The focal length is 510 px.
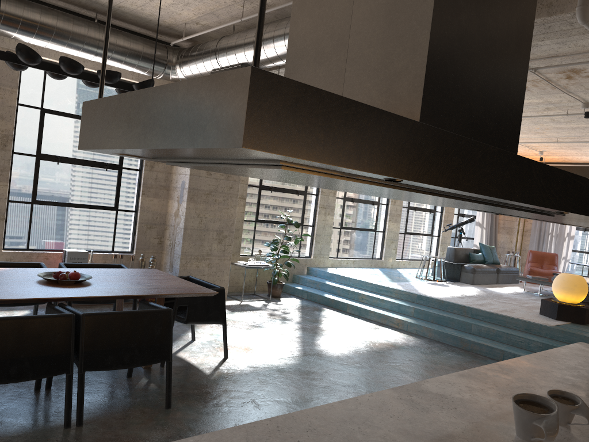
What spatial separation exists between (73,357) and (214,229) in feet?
14.6

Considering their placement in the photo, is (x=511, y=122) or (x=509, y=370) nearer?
(x=511, y=122)

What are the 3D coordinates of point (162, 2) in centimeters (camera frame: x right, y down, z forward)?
(-153, -253, 592)

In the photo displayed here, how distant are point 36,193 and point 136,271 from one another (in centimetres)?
247

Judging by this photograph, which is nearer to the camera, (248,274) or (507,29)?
(507,29)

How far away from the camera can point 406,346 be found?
6.56m

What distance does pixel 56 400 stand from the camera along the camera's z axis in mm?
3774

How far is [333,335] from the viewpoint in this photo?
22.0ft

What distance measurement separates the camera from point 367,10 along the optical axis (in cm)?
101

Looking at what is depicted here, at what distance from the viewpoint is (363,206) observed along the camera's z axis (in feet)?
36.5

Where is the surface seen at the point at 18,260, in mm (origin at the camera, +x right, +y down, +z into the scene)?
(-3608, 514, 6658)

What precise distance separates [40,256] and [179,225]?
6.28 ft

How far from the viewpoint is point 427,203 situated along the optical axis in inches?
57.8

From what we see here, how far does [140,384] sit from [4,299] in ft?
4.30

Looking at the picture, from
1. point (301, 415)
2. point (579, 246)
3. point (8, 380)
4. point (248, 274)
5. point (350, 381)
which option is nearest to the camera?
point (301, 415)

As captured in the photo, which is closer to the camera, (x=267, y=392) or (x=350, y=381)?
(x=267, y=392)

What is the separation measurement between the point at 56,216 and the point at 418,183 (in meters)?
7.07

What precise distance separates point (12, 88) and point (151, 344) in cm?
443

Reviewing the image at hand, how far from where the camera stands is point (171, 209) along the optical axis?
789 centimetres

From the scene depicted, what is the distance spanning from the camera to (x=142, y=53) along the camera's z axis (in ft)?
22.0

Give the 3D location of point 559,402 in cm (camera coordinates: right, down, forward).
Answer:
(98, 67, 188)

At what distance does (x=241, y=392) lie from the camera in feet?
14.3

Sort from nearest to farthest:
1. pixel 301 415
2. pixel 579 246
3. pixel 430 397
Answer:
pixel 301 415 < pixel 430 397 < pixel 579 246
